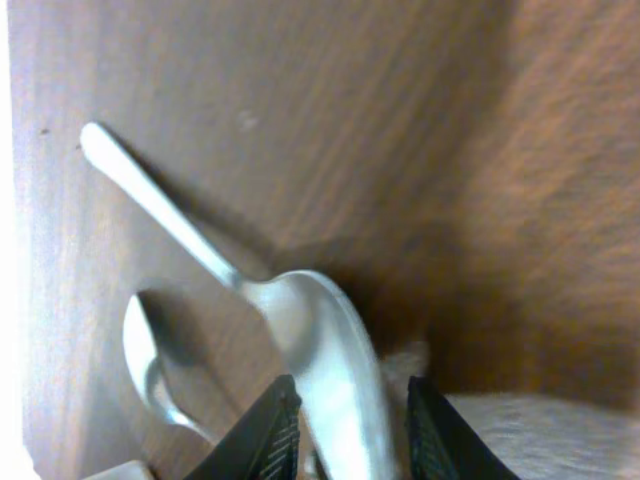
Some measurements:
How far is the point at (175, 166) from where the picture was taken (centimeters)? Answer in a sentence. Answer: That's 15.4 cm.
How far is the point at (487, 114) from me, looking through this camera (centimeters)? Tell me briefly. Answer: Close to 7.6 cm.
The point at (190, 440) or the point at (235, 262): which one is nearer the camera? Answer in a sentence. Answer: It's the point at (235, 262).
Could you tell me how far apart the point at (419, 415) and the point at (410, 231) really are (centimeters)? Tell me briefly. Answer: Straight line: 3.7 cm.
Tell me how far into the scene the point at (419, 415) sits, measured from the camera. [centimeters] Tell me briefly. Answer: Somewhere near 7.8 cm.
Tell me the distance from the viewpoint to the point at (410, 231). [centimeters] Tell me briefly. Answer: About 9.3 cm from the camera.
